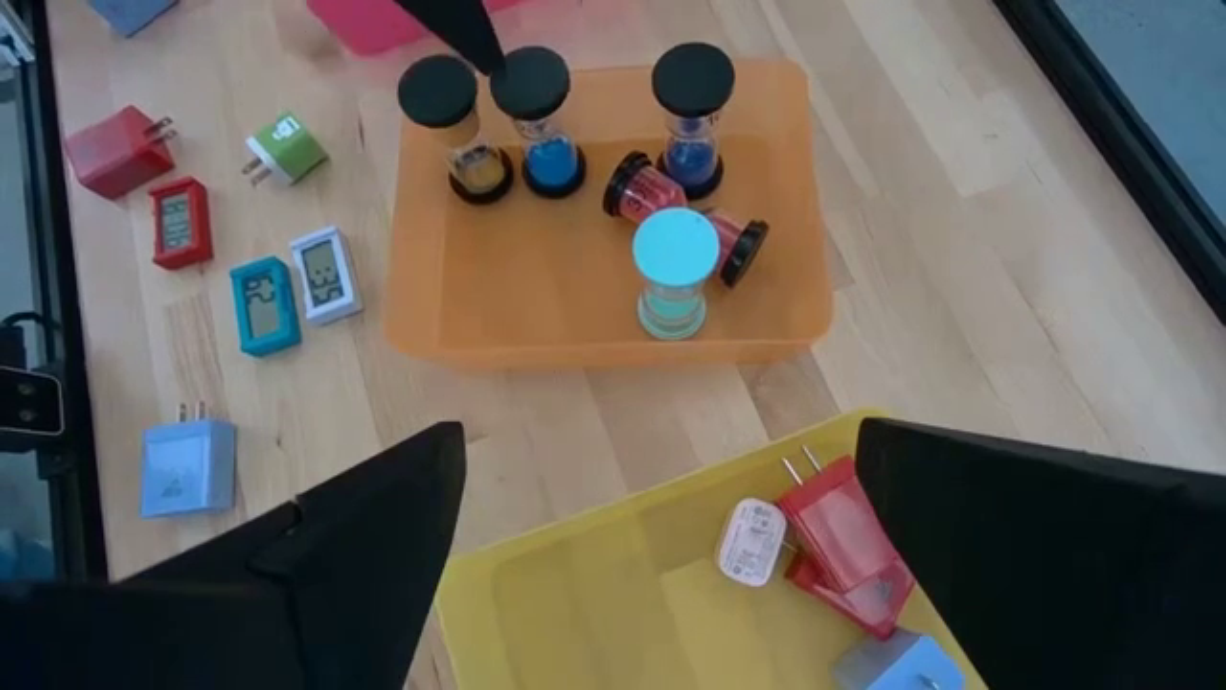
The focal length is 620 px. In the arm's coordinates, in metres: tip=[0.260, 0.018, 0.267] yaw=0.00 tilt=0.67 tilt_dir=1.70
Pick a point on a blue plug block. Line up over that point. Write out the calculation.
Blue plug block: pixel (188, 447)
Where the gripper would land: (673, 509)
Error right in the image ≈ -0.299 m
Error up in the image ≈ 0.035 m
Image right, in the arm's axes = (cos(yaw), sin(yaw)) = (cos(0.00), sin(0.00)) = (1.000, 0.000)
Image up, in the arm's axes = (-sin(yaw), cos(yaw)) = (0.000, 1.000)
Move = error right · image right + error up · image up = -0.299 · (1.000, 0.000) + 0.035 · (0.000, 1.000) = (-0.299, 0.035) m
Goal = tip + move = (0.260, 0.018) + (-0.299, 0.035) = (-0.039, 0.053) m
Distance to move = √((-0.299)² + 0.035²) = 0.301 m
Lined up before the move (within 0.02 m)? 0.301 ≥ 0.02, so no
